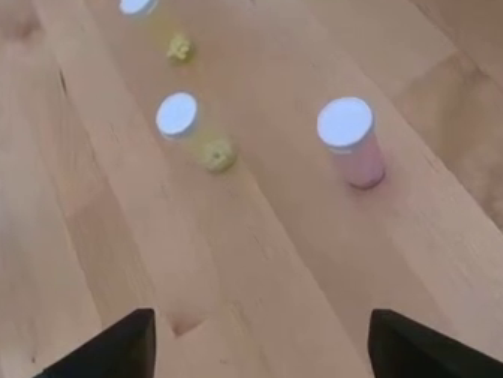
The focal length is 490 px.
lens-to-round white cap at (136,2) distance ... 31cm
